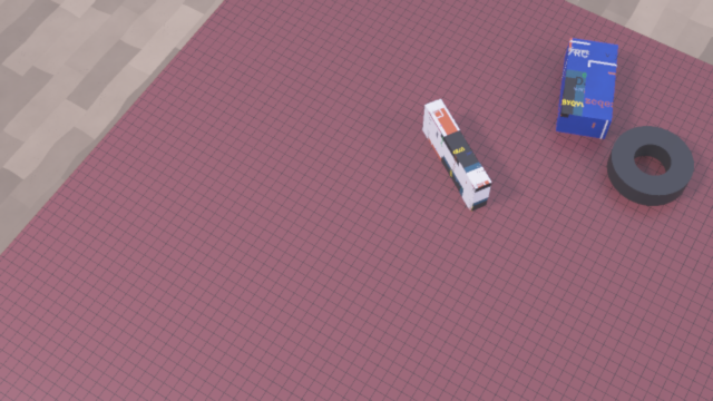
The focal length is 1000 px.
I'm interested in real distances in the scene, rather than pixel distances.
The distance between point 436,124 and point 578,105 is 5 inches.
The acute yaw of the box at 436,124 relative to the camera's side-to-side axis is 65°.
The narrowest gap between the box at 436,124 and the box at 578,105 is 4 inches.
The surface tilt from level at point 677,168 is 0°.
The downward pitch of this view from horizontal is 60°.
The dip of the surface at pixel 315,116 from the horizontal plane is 0°.
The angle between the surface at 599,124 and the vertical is 2°.
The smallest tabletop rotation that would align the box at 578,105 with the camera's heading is 12°.
